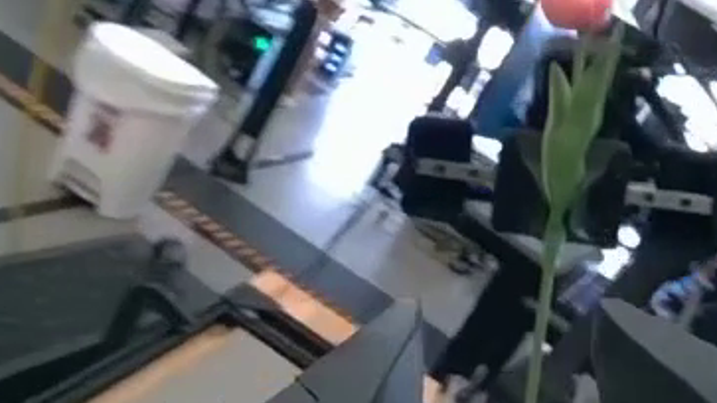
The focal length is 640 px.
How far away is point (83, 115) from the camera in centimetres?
243.3

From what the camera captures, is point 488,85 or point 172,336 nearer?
point 172,336

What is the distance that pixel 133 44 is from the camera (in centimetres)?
245.0

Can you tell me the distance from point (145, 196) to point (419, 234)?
6.259 ft

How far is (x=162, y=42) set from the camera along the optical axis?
4243 mm

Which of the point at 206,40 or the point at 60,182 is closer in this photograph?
the point at 60,182

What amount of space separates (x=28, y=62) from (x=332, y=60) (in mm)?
2537

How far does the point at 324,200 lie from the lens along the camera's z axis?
3.728m

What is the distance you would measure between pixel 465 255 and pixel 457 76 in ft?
9.102

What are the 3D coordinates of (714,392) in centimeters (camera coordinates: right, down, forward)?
(4.0, 2.1, 6.6)

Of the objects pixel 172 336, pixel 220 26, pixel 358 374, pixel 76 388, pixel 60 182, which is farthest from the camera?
pixel 220 26

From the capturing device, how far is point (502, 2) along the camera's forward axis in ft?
4.102

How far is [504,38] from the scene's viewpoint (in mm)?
1186

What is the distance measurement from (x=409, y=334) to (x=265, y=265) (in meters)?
2.719

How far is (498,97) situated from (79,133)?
175.7 cm

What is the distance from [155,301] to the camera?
0.708m

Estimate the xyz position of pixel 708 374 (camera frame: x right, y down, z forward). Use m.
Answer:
(0.041, 0.021, 0.070)

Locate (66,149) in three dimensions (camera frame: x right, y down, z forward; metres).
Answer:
(-1.046, -0.187, 2.503)

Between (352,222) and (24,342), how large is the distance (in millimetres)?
2699

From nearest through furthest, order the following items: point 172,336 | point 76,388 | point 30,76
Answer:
point 76,388 < point 172,336 < point 30,76

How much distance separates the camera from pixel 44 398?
555 millimetres

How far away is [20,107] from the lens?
293.7 centimetres

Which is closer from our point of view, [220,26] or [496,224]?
[496,224]
